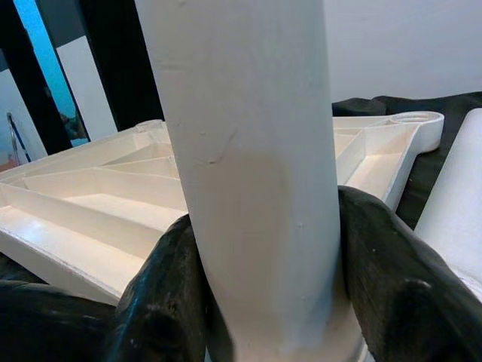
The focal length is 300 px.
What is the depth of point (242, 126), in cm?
5.8
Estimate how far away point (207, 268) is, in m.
0.07
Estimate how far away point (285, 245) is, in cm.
6.4
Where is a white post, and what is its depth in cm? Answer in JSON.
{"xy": [239, 68], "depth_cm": 5.6}
